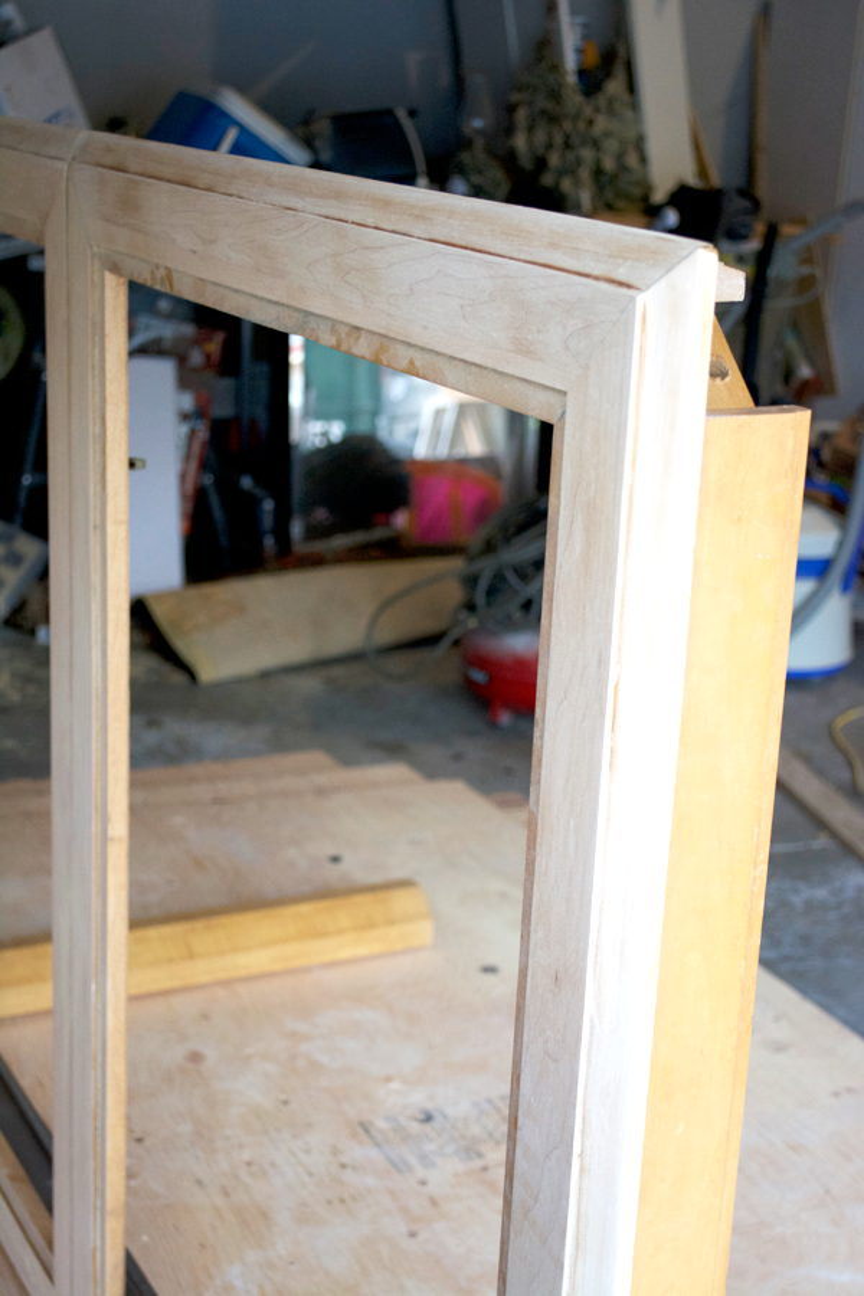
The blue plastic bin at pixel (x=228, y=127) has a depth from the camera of 177 in.
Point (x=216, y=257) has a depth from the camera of 86 in.
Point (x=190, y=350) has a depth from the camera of 213 in.
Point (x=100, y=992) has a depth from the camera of 91 in.
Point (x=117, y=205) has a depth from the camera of 89 in.
